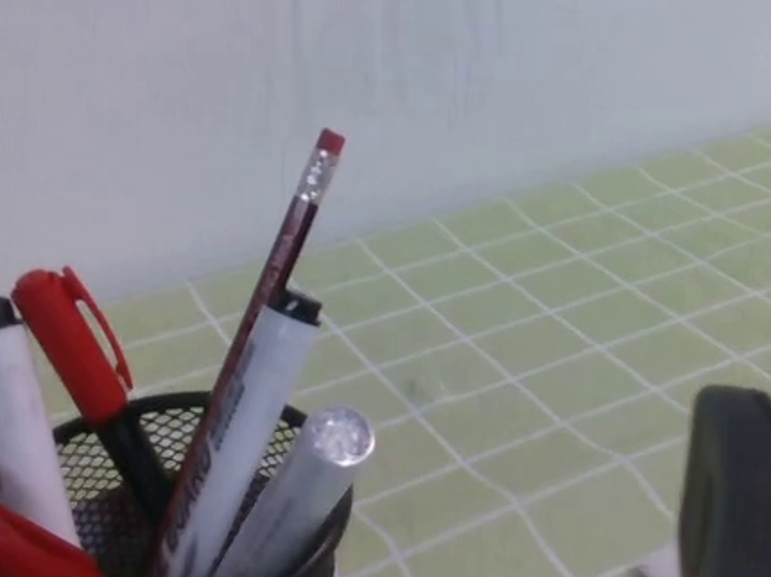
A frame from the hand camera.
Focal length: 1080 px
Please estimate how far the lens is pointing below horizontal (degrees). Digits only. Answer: 29
